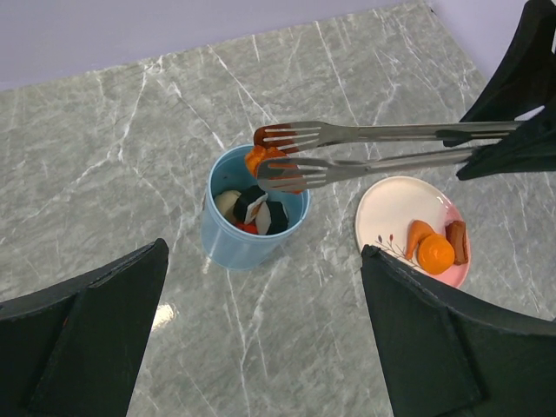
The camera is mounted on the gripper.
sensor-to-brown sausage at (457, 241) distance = 55.3cm
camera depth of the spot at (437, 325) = 7.9cm
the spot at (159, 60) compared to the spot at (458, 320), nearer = the spot at (458, 320)
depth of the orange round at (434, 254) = 51.3cm
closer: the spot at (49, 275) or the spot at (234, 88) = the spot at (49, 275)
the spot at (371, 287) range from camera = 13.5cm
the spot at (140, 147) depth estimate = 49.5cm
